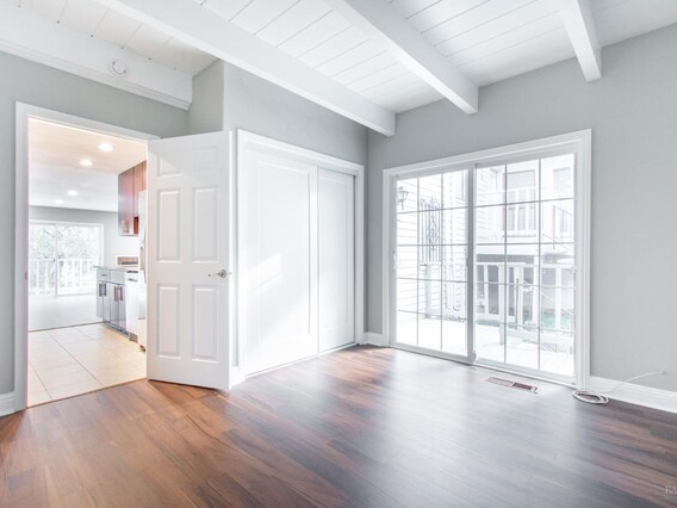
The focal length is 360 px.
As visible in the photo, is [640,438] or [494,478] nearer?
[494,478]

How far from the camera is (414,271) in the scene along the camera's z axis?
4.07 meters

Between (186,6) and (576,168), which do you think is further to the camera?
(576,168)

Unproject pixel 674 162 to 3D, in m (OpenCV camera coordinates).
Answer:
(2.35, -0.64, 2.59)

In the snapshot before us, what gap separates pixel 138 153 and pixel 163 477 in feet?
13.7

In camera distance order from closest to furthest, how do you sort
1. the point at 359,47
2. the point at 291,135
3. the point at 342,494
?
the point at 342,494 → the point at 359,47 → the point at 291,135

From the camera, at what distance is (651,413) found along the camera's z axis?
256 cm

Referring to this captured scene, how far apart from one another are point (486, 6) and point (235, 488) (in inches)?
125

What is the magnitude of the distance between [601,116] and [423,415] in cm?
266

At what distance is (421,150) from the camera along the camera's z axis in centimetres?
391

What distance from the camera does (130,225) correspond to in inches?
208

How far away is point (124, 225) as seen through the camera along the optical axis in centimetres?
551

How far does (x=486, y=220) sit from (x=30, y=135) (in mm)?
5103

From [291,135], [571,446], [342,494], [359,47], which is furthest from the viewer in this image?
[291,135]

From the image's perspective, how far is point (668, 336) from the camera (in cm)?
262

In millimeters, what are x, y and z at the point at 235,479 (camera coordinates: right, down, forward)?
(-516, 1123, 1754)

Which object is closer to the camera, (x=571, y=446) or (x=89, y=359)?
(x=571, y=446)

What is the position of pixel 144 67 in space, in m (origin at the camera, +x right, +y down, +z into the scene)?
(-1.64, -1.58, 2.96)

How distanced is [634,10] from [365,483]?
3348mm

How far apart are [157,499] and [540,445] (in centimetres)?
206

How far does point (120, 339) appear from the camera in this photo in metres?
4.58

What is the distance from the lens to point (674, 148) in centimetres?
259

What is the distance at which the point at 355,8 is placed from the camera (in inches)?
80.9
